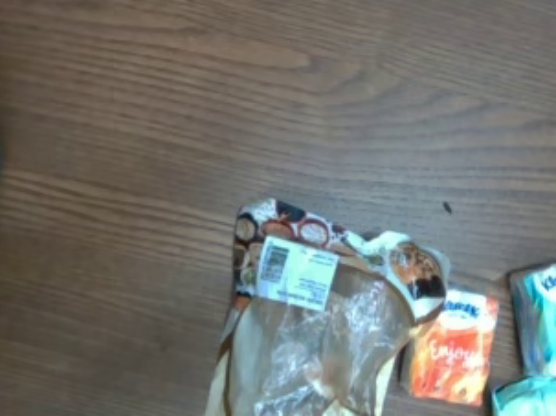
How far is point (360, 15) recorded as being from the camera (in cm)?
43.0

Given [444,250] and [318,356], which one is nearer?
[318,356]

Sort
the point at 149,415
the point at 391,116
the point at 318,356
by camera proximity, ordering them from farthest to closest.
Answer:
the point at 391,116 → the point at 149,415 → the point at 318,356

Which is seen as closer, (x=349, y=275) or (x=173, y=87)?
(x=349, y=275)

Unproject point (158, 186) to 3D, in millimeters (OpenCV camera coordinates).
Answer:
(-80, -14, 409)

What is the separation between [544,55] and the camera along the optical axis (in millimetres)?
437

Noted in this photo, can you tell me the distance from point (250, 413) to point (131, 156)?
188 millimetres

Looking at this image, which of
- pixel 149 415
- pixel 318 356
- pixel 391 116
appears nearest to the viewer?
pixel 318 356

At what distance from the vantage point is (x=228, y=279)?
0.406 m

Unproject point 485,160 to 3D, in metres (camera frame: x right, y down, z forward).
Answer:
(0.148, -0.034, 0.426)

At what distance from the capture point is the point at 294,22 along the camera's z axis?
0.426 meters

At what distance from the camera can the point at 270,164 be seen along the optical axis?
1.364 feet

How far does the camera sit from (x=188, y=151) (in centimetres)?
41.3

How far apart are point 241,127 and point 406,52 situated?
0.129 m

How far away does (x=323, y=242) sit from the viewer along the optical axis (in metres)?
0.384

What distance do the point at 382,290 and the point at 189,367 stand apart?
140mm

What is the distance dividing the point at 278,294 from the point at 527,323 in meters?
0.175

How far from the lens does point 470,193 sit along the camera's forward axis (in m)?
0.423

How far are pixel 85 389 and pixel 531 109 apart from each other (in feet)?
1.212

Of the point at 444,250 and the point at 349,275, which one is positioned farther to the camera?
the point at 444,250

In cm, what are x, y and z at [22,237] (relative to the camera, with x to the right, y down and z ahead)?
(-17.0, 2.0, 40.0)

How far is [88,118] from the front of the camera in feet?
1.346

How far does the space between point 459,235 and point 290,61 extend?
0.170 meters
